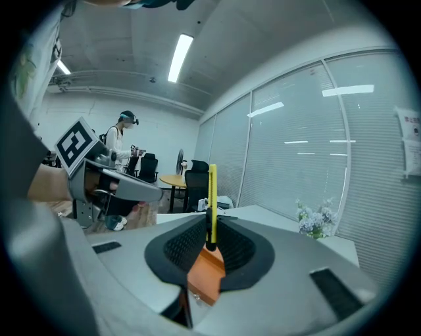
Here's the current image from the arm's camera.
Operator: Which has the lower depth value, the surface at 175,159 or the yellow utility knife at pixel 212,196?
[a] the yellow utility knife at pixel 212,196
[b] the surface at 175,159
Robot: a
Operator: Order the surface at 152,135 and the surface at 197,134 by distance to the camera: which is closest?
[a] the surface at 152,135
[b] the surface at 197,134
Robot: a
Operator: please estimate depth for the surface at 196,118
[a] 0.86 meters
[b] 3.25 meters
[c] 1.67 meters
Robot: b
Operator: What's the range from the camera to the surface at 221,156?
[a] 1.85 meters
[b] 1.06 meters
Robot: a
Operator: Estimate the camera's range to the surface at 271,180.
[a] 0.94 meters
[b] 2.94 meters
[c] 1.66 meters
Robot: a
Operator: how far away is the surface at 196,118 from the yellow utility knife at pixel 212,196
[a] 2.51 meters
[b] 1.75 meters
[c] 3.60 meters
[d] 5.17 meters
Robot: c
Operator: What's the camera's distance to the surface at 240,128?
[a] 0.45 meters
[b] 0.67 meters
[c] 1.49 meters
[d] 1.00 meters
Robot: c
